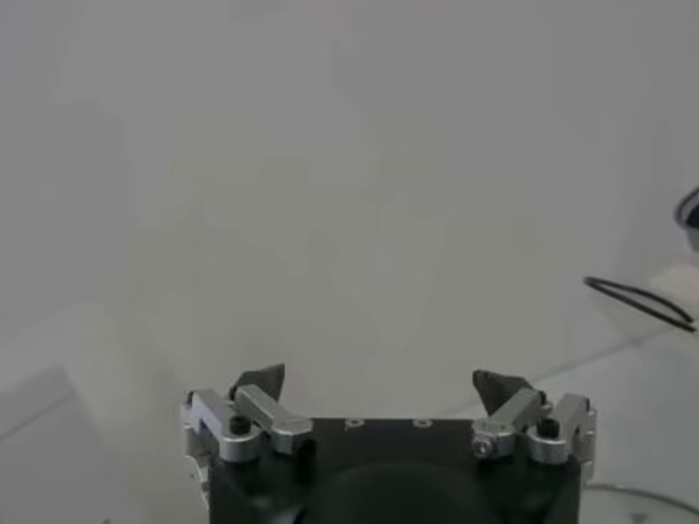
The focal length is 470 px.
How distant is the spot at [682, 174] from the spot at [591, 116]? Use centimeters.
14.1 centimeters
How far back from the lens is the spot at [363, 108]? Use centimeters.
60.3 centimeters
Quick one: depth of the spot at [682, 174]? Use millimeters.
589 millimeters
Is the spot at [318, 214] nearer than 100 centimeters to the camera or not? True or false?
true
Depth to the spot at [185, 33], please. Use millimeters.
605 millimeters
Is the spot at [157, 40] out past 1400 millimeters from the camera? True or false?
false
